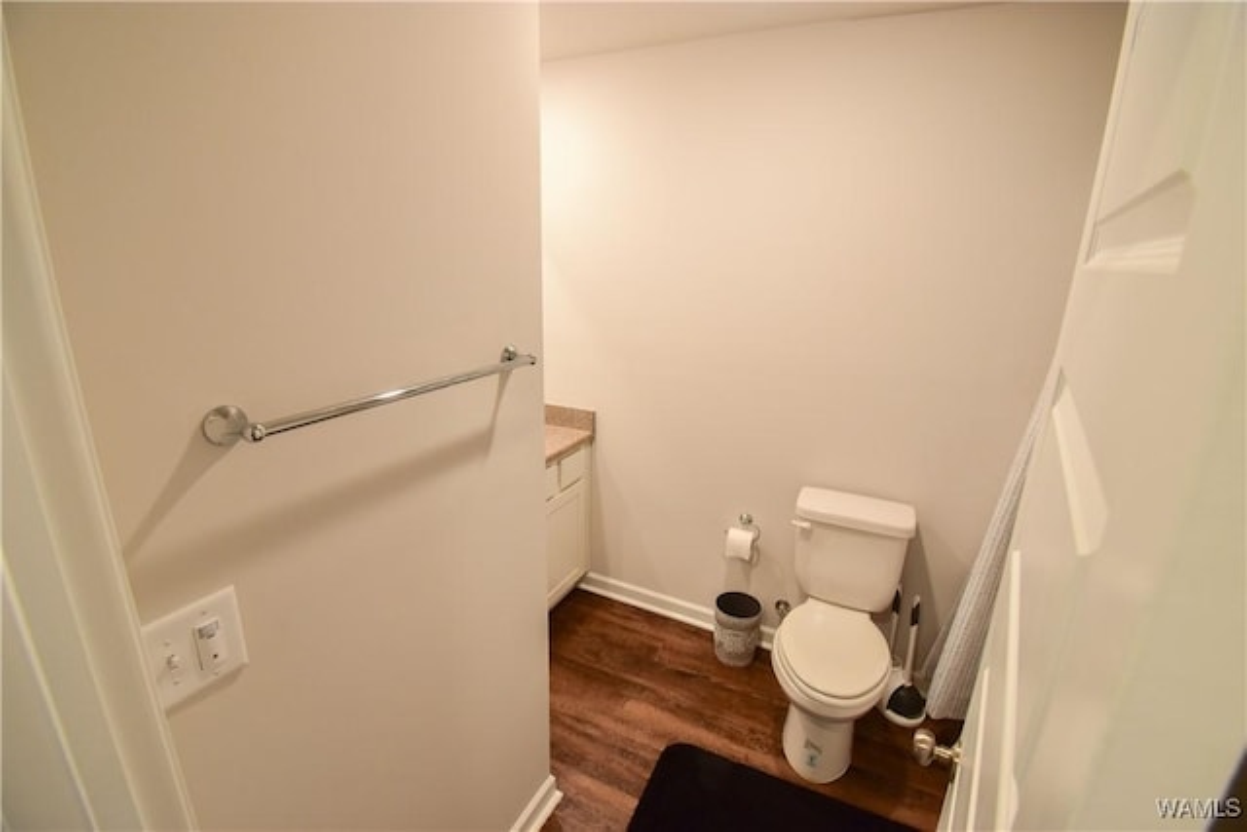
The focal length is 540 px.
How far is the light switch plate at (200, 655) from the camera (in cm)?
69.4
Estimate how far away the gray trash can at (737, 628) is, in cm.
225.8
